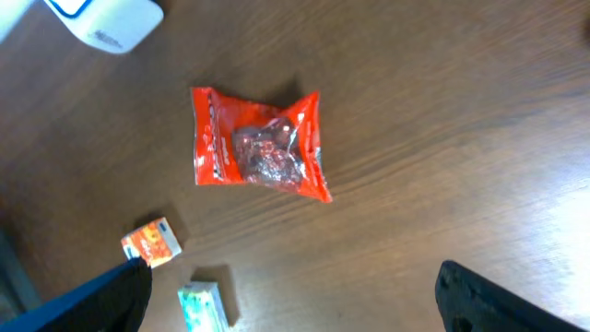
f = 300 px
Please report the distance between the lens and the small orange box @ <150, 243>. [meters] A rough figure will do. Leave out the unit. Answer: 0.39
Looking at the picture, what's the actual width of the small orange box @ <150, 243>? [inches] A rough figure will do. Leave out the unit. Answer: 2
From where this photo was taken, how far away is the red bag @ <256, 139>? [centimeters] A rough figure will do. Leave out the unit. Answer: 29
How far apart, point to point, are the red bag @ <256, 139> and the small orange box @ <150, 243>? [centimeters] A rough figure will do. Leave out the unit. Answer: 22
